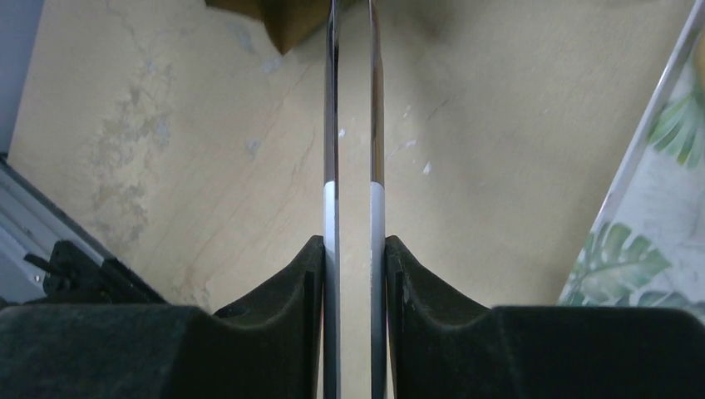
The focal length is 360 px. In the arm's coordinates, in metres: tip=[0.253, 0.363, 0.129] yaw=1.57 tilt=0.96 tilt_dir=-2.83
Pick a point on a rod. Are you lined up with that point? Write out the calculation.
Rod: at (331, 216)
Going straight down, the gripper lands at: (421, 226)
Error right in the image ≈ -0.003 m
Error up in the image ≈ 0.011 m
Image right, in the arm's axes = (cos(yaw), sin(yaw)) = (cos(1.57), sin(1.57)) = (0.001, 1.000)
Image up, in the arm's axes = (-sin(yaw), cos(yaw)) = (-1.000, 0.001)
Move = error right · image right + error up · image up = -0.003 · (0.001, 1.000) + 0.011 · (-1.000, 0.001) = (-0.011, -0.003) m
New position = tip + move = (0.253, 0.363) + (-0.011, -0.003) = (0.242, 0.360) m
Distance to move = √((-0.011)² + (-0.003)²) = 0.011 m
Lined up (within 0.02 m)? 0.011 < 0.02, so yes
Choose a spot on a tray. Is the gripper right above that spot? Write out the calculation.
Tray: at (639, 263)
Going straight down, the gripper lands at: (421, 226)
Error right in the image ≈ 0.127 m
Error up in the image ≈ -0.019 m
Image right, in the arm's axes = (cos(yaw), sin(yaw)) = (cos(1.57), sin(1.57)) = (0.001, 1.000)
Image up, in the arm's axes = (-sin(yaw), cos(yaw)) = (-1.000, 0.001)
Move = error right · image right + error up · image up = 0.127 · (0.001, 1.000) + (-0.019) · (-1.000, 0.001) = (0.019, 0.127) m
New position = tip + move = (0.253, 0.363) + (0.019, 0.127) = (0.272, 0.490) m
Distance to move = √(0.019² + 0.127²) = 0.128 m
Lined up (within 0.02 m)? 0.128 ≥ 0.02, so no
